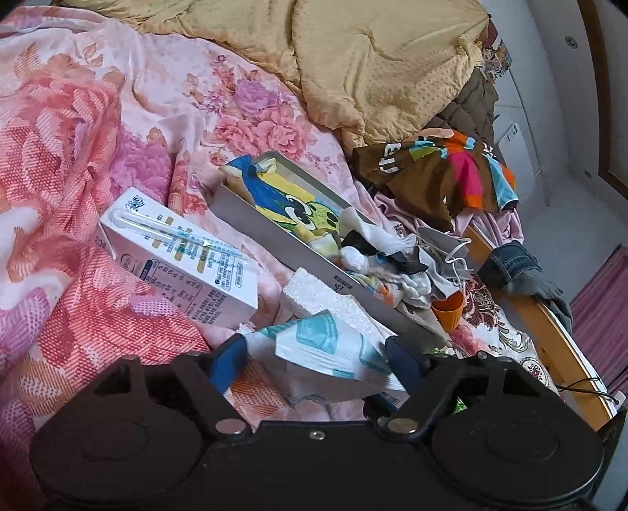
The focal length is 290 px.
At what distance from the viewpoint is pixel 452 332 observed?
1.407 ft

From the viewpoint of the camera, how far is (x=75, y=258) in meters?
0.091

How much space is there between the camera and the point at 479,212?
68.3 cm

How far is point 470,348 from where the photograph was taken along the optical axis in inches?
15.92

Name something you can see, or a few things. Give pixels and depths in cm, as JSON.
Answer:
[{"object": "floral bed", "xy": [78, 157], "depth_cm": 11.4}, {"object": "tissue pack", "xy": [333, 348], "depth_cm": 13.1}]

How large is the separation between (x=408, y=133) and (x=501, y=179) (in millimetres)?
300

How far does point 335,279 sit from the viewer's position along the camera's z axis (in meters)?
0.306

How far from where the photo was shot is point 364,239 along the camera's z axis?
32.4 cm

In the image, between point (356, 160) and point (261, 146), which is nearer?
point (261, 146)

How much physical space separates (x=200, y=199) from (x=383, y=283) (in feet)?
0.668

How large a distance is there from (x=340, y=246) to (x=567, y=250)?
117.23 inches

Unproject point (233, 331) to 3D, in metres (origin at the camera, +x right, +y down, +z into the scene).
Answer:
(-0.052, 0.037, 0.175)

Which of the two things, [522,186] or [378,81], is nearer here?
[378,81]

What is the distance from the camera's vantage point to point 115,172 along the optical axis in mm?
191

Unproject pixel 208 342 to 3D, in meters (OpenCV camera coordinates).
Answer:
(-0.062, 0.040, 0.155)

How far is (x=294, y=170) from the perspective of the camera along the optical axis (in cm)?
48.9

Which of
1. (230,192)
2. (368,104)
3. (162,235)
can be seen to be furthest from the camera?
(368,104)

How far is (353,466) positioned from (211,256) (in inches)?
6.10
